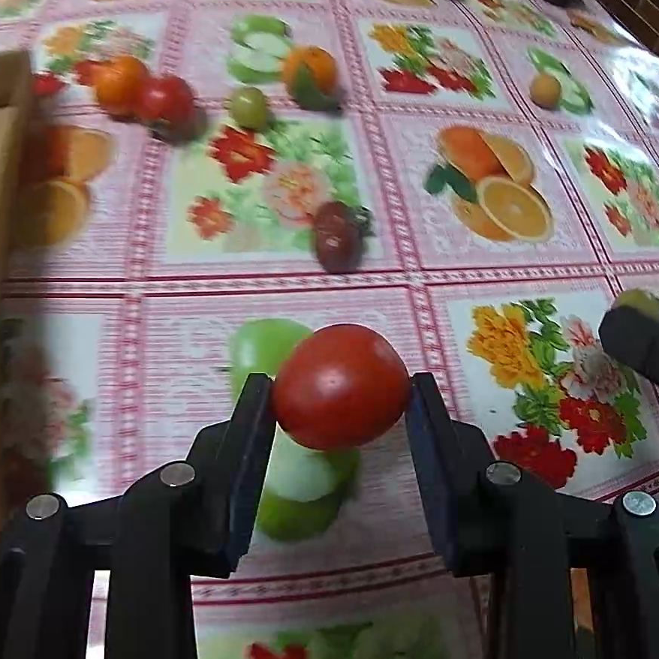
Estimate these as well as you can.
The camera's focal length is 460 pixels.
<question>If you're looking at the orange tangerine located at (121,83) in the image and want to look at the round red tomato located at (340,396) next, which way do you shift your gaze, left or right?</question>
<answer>Right</answer>
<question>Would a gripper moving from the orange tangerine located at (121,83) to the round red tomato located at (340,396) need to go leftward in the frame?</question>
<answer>No</answer>
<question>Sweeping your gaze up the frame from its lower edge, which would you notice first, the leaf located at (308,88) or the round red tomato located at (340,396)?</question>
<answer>The round red tomato</answer>
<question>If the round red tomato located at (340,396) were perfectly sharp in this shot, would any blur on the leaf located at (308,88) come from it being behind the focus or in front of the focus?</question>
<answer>Behind the focus</answer>
